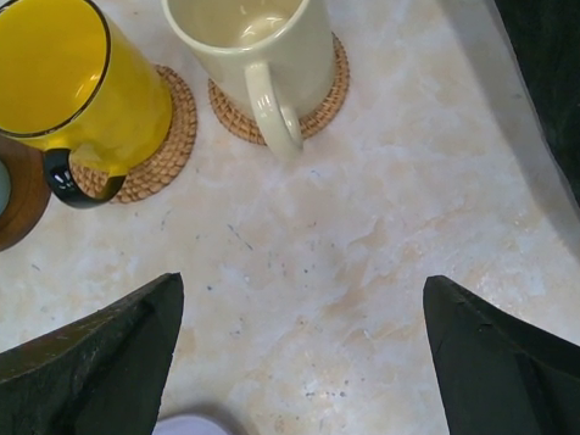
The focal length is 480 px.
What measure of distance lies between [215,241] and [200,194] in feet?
0.12

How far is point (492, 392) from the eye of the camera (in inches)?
3.65

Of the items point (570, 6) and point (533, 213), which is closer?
point (570, 6)

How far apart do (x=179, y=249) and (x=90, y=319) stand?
222 mm

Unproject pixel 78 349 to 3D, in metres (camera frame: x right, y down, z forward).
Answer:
(-0.039, 0.024, 0.089)

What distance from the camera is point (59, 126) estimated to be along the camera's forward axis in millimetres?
254

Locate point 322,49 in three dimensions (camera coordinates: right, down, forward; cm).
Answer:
(1.9, -9.5, 27.1)

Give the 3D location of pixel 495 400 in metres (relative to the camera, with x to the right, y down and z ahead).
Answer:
(0.041, 0.036, 0.091)

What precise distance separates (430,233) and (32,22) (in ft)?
0.88

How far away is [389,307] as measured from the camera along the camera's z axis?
292 millimetres

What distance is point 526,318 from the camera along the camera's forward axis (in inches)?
10.78

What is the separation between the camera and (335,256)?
0.30 m

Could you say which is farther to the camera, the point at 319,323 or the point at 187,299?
the point at 187,299

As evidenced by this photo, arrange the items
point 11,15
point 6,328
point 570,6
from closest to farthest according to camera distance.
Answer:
point 570,6 → point 11,15 → point 6,328

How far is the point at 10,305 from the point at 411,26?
342 millimetres

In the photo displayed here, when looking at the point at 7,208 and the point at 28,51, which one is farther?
the point at 7,208

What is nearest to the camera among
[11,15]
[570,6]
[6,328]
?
[570,6]

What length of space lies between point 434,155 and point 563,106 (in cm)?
8.4

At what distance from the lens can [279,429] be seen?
292 mm

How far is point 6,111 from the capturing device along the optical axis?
11.18 inches

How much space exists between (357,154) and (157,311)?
213 millimetres

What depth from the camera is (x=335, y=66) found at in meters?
0.32

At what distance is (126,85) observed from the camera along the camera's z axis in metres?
0.27
